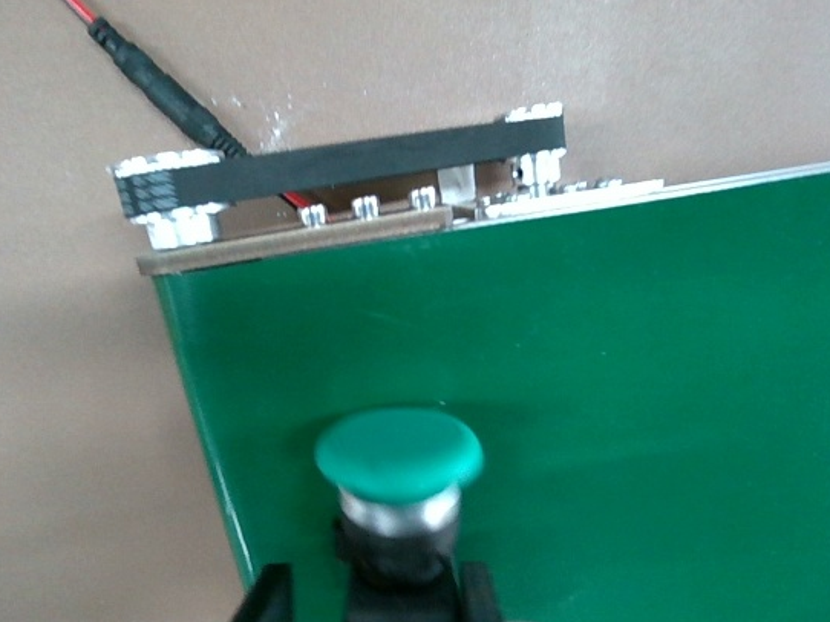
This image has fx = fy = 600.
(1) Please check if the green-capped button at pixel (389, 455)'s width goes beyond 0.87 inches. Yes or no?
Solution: Yes
